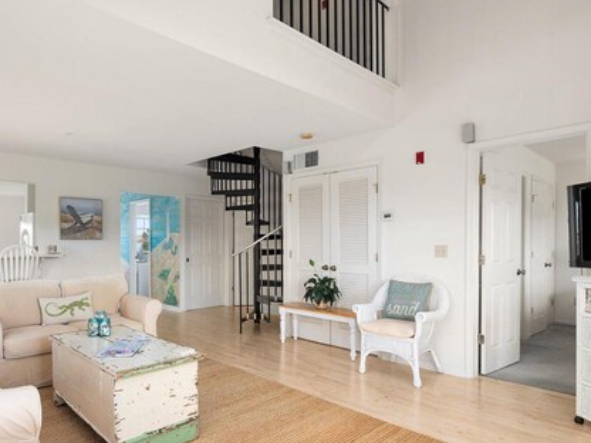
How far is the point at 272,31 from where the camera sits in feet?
9.79

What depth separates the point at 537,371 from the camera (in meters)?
4.25

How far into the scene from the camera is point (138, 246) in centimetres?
777

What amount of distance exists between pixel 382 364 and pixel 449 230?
57.3 inches

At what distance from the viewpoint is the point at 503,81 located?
12.6 ft

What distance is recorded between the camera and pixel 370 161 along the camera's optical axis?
4.65m

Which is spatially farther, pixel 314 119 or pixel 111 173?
pixel 111 173

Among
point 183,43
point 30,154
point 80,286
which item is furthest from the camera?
point 30,154

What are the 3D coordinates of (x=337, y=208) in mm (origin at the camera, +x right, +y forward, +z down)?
(457, 4920, -155)

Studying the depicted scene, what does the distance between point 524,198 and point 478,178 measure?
1785 millimetres

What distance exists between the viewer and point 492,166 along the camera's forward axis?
13.8 feet

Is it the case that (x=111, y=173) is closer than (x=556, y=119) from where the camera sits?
No

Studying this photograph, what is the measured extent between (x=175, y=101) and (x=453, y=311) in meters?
3.09

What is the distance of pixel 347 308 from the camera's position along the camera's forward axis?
187 inches

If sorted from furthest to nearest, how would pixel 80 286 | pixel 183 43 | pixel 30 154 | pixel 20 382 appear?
pixel 30 154 > pixel 80 286 > pixel 20 382 > pixel 183 43

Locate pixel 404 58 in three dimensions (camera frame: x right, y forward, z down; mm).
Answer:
(1080, 4455, -1659)

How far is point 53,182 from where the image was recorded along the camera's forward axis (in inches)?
214

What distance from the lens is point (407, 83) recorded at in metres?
4.40

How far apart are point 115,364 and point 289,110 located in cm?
248

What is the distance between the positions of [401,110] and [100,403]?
12.3ft

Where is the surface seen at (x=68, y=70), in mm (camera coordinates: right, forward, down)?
(-1520, 2632, -1016)

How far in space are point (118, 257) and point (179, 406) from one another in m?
4.38

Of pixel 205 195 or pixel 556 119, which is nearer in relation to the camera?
pixel 556 119
